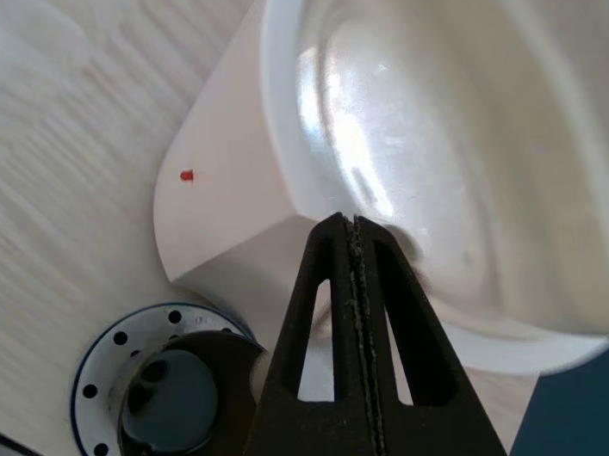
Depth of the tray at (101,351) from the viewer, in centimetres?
The depth is 31.8 cm.
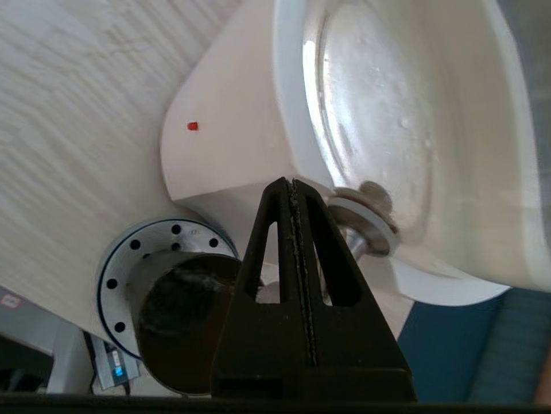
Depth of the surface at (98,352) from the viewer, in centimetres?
The depth is 82.1 cm.
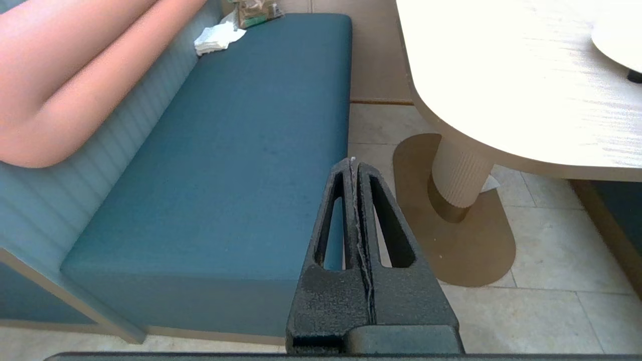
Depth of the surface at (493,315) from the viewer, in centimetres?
The depth is 105.5 cm.
